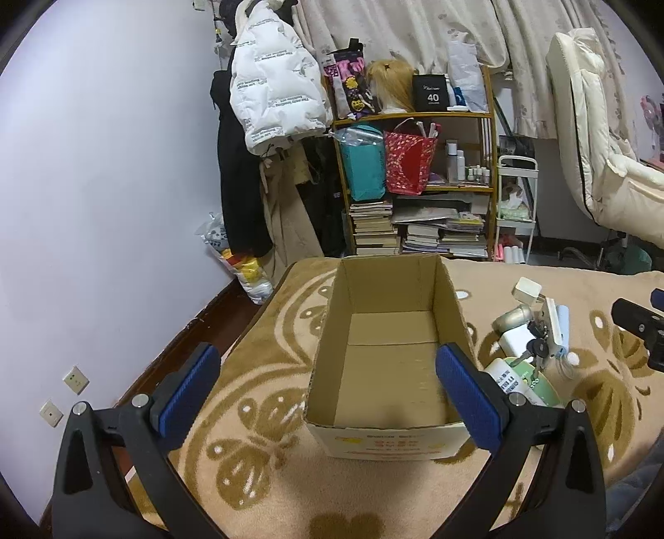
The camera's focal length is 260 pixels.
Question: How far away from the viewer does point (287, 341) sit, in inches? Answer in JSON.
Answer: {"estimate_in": 16.7}

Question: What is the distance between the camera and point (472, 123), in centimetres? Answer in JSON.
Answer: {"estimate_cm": 94.8}

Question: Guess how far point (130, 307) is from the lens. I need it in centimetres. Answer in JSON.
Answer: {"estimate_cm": 78.6}

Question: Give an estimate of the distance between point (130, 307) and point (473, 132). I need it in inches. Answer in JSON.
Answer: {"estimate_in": 67.5}

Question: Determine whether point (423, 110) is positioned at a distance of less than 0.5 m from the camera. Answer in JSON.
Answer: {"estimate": false}

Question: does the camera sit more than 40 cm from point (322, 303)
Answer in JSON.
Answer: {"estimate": true}

